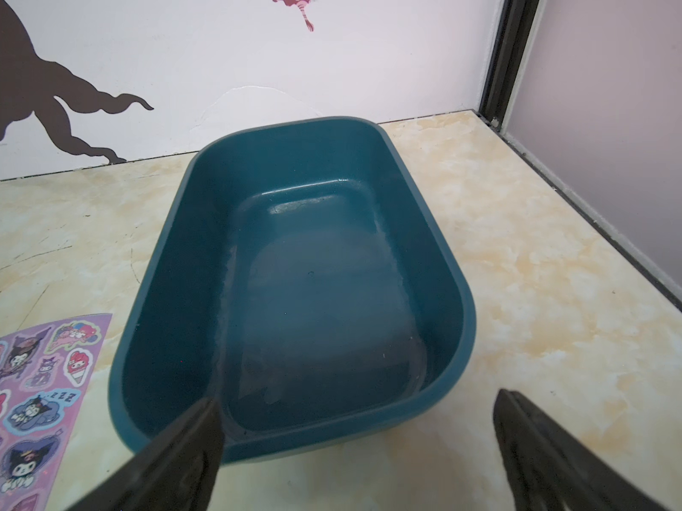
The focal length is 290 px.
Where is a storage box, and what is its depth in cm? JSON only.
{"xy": [173, 274], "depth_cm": 17.2}
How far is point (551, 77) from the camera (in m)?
0.362
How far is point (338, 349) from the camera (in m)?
0.183
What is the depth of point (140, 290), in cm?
14.8
